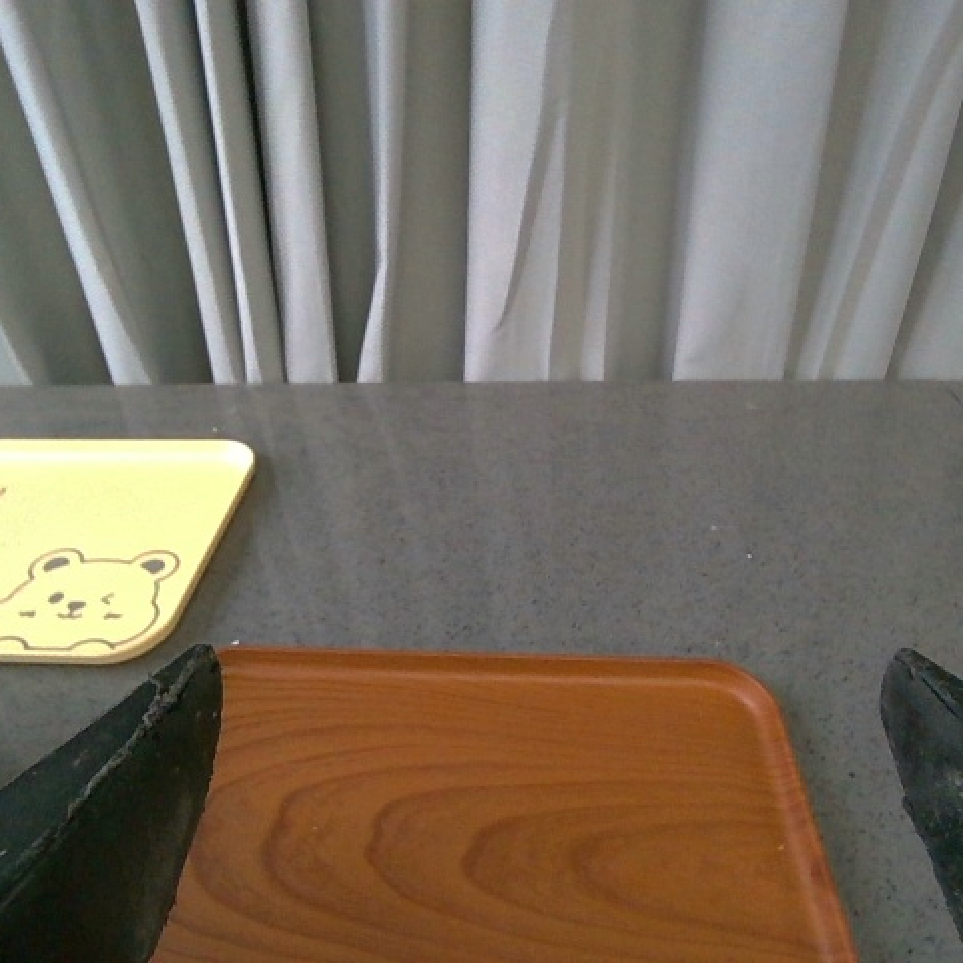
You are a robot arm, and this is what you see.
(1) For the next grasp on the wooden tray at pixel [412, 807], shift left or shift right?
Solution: left
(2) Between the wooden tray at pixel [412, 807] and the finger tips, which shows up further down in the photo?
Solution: the wooden tray at pixel [412, 807]
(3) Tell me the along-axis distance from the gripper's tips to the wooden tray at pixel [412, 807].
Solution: 15.8 centimetres
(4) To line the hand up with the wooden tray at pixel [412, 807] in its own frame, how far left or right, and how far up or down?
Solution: left by 4.1 centimetres / down by 22.6 centimetres
